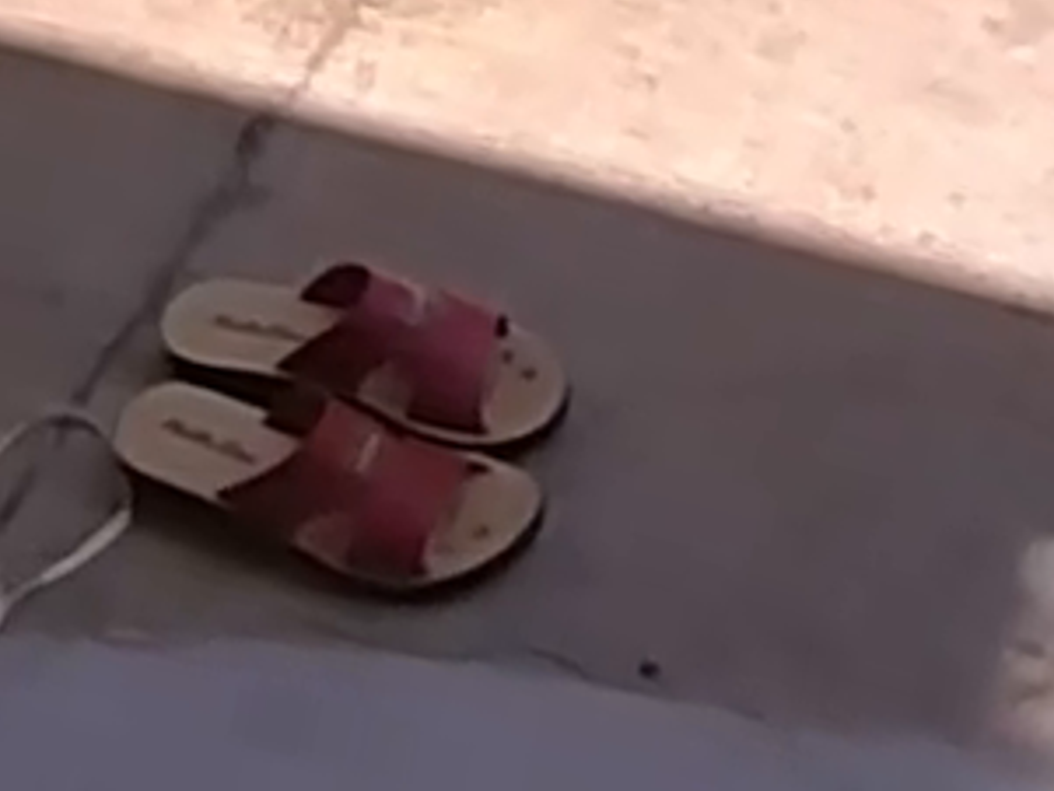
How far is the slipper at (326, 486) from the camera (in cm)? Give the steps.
Opposite edges: (118, 411), (512, 552)
Actual span across the view ≈ 21.7 cm
Apparent span = √((512 − 118)² + (552 − 411)²) = 418 px
Focal length ≈ 2220 px
Depth = focal length × actual span ÷ apparent span = 2220 × 21.7 ÷ 418 = 115.2 cm
